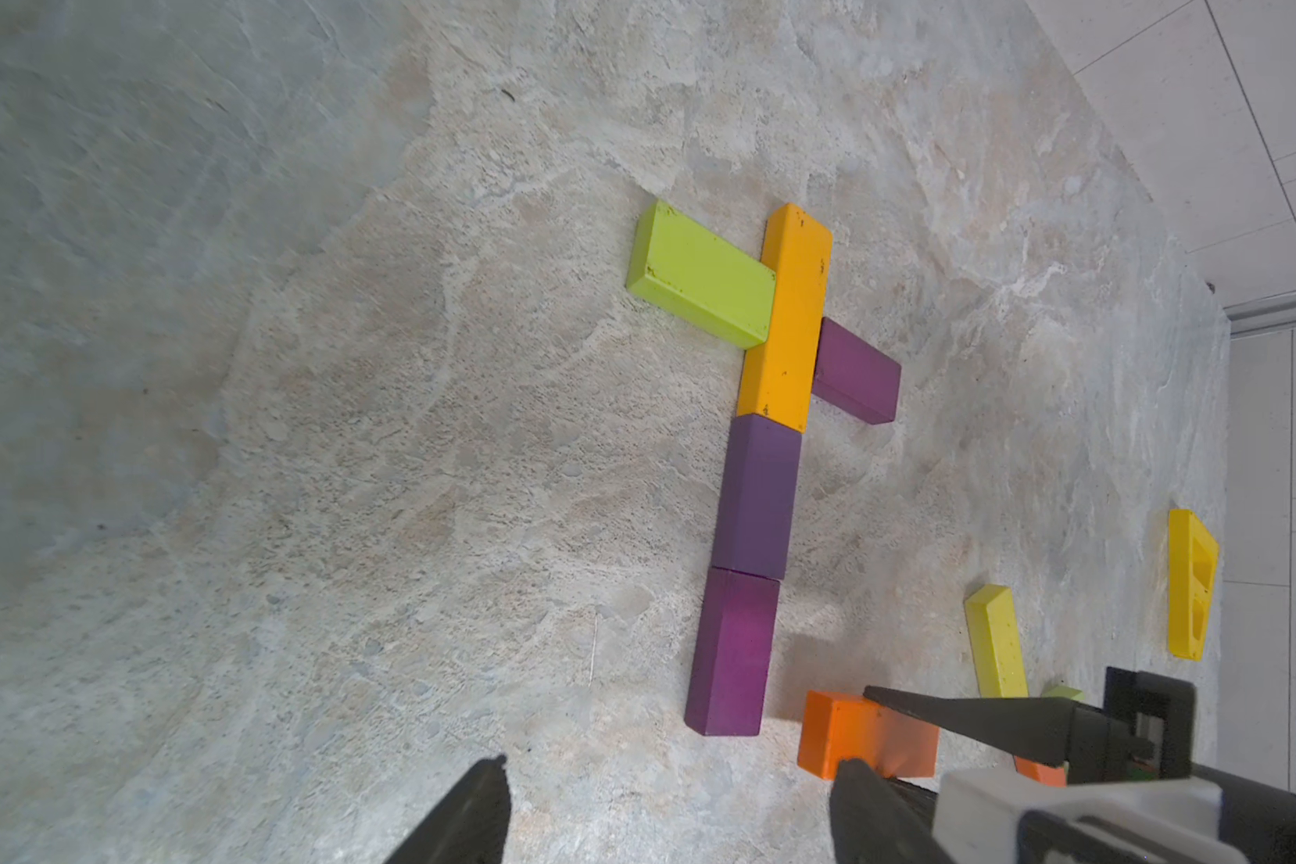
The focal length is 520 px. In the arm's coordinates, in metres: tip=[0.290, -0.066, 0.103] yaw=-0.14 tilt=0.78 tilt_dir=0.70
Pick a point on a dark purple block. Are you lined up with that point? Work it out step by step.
Dark purple block: pixel (756, 493)
Going straight down, the gripper lands at: (521, 666)
Error right in the image ≈ 0.088 m
Error up in the image ≈ 0.054 m
Image right, in the arm's axes = (cos(yaw), sin(yaw)) = (cos(-0.14), sin(-0.14)) = (0.990, -0.140)
Image up, in the arm's axes = (-sin(yaw), cos(yaw)) = (0.140, 0.990)
Move = error right × image right + error up × image up = 0.088 × (0.990, -0.140) + 0.054 × (0.140, 0.990) = (0.095, 0.041) m
New position = tip + move = (0.290, -0.066) + (0.095, 0.041) = (0.385, -0.025) m
Length of the move = √(0.095² + 0.041²) = 0.103 m
Lined up (within 0.02 m)? 0.103 ≥ 0.02, so no
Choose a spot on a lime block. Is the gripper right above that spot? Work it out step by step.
Lime block: pixel (703, 273)
Going straight down, the gripper lands at: (521, 666)
Error right in the image ≈ 0.060 m
Error up in the image ≈ 0.132 m
Image right, in the arm's axes = (cos(yaw), sin(yaw)) = (cos(-0.14), sin(-0.14)) = (0.990, -0.140)
Image up, in the arm's axes = (-sin(yaw), cos(yaw)) = (0.140, 0.990)
Move = error right × image right + error up × image up = 0.060 × (0.990, -0.140) + 0.132 × (0.140, 0.990) = (0.078, 0.122) m
New position = tip + move = (0.290, -0.066) + (0.078, 0.122) = (0.368, 0.056) m
Length of the move = √(0.078² + 0.122²) = 0.145 m
Lined up (within 0.02 m)? 0.145 ≥ 0.02, so no
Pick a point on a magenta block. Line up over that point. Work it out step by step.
Magenta block: pixel (732, 652)
Going straight down, the gripper lands at: (521, 666)
Error right in the image ≈ 0.077 m
Error up in the image ≈ -0.003 m
Image right, in the arm's axes = (cos(yaw), sin(yaw)) = (cos(-0.14), sin(-0.14)) = (0.990, -0.140)
Image up, in the arm's axes = (-sin(yaw), cos(yaw)) = (0.140, 0.990)
Move = error right × image right + error up × image up = 0.077 × (0.990, -0.140) + (-0.003) × (0.140, 0.990) = (0.076, -0.014) m
New position = tip + move = (0.290, -0.066) + (0.076, -0.014) = (0.366, -0.080) m
Length of the move = √(0.076² + (-0.014)²) = 0.077 m
Lined up already (within 0.02 m)? 0.077 ≥ 0.02, so no
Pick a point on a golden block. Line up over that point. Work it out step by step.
Golden block: pixel (789, 320)
Going straight down, the gripper lands at: (521, 666)
Error right in the image ≈ 0.106 m
Error up in the image ≈ 0.124 m
Image right, in the arm's axes = (cos(yaw), sin(yaw)) = (cos(-0.14), sin(-0.14)) = (0.990, -0.140)
Image up, in the arm's axes = (-sin(yaw), cos(yaw)) = (0.140, 0.990)
Move = error right × image right + error up × image up = 0.106 × (0.990, -0.140) + 0.124 × (0.140, 0.990) = (0.122, 0.108) m
New position = tip + move = (0.290, -0.066) + (0.122, 0.108) = (0.412, 0.042) m
Length of the move = √(0.122² + 0.108²) = 0.163 m
Lined up already (within 0.02 m)? 0.163 ≥ 0.02, so no
